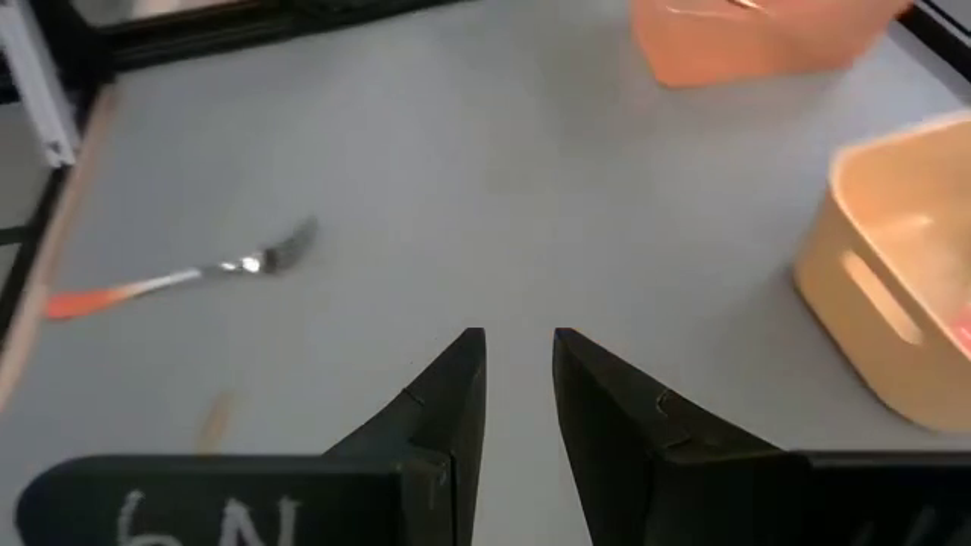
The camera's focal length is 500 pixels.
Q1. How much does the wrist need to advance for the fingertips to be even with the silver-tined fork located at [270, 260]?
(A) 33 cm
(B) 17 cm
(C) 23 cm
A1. (C) 23 cm

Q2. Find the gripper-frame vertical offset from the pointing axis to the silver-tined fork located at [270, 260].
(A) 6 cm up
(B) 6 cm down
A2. (B) 6 cm down

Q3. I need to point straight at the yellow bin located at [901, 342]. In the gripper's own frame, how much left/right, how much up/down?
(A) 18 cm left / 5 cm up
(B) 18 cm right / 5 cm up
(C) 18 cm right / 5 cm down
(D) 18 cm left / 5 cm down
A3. (C) 18 cm right / 5 cm down

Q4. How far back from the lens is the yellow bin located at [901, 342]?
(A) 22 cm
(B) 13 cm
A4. (A) 22 cm

